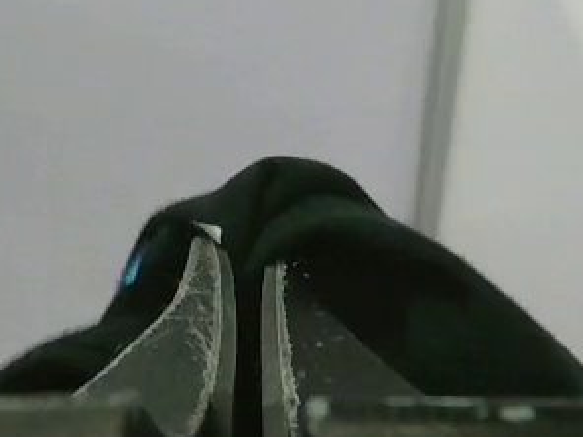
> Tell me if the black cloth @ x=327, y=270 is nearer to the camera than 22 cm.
yes
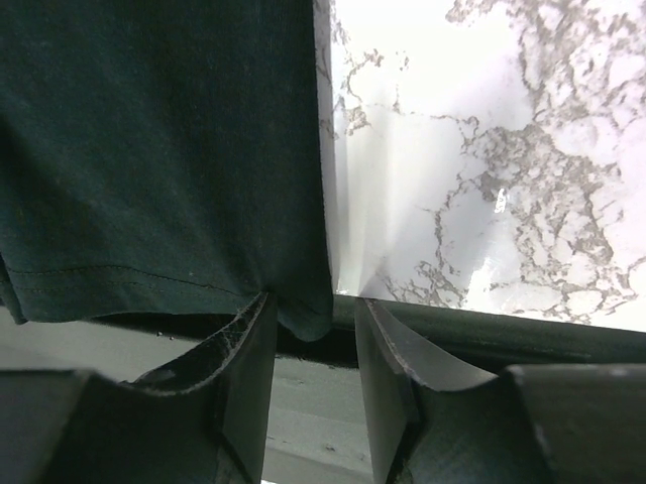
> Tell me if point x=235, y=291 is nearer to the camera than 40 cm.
yes
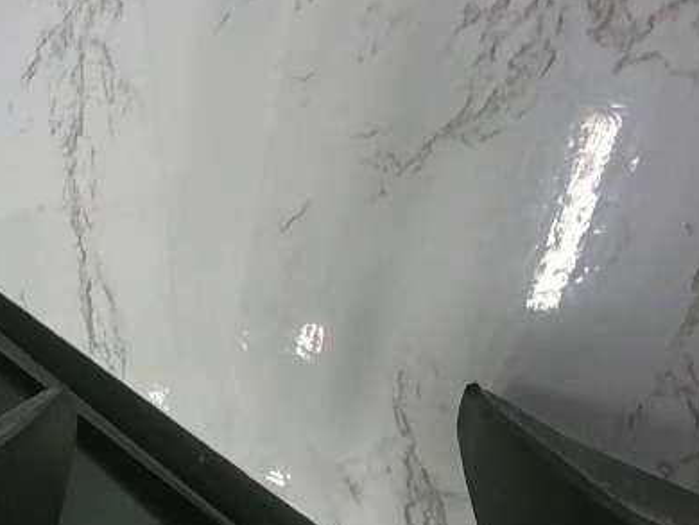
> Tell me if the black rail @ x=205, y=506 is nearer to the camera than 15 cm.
no
